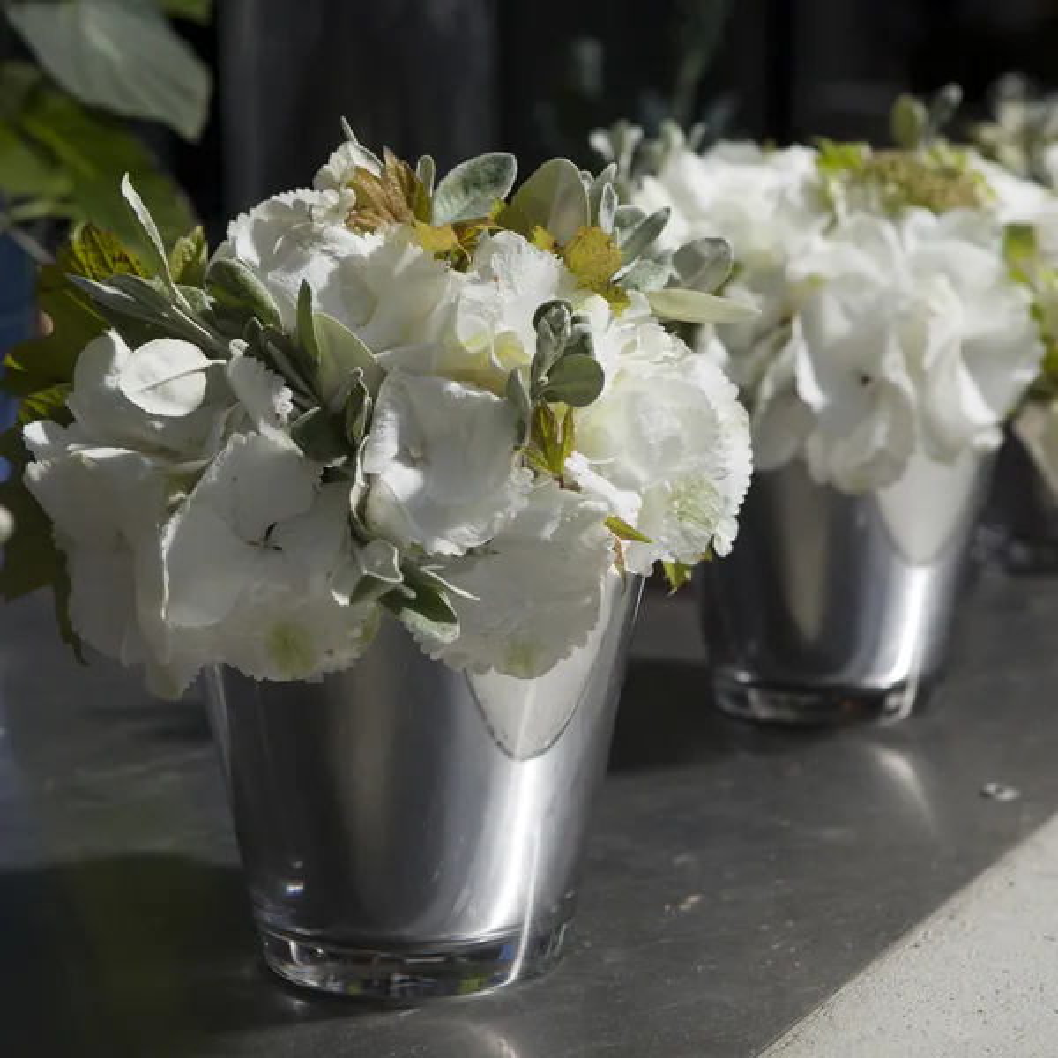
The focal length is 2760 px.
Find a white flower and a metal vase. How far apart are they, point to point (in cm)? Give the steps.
White flower: at (910, 344), depth ≈ 98.5 cm
Metal vase: at (418, 812), depth ≈ 79.0 cm
Difference across the image ≈ 22.3 cm
Depth difference = 98.5 - 79.0 = 19.5 cm
Straight-line distance = √(difference across the image² + depth difference²) = √(22.3² + 19.5²) = 29.6 cm
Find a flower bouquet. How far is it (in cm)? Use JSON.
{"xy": [854, 395], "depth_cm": 98.9}
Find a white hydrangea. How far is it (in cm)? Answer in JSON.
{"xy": [385, 441], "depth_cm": 73.0}
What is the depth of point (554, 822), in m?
0.816
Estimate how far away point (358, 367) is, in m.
0.740
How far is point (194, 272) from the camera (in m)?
0.786
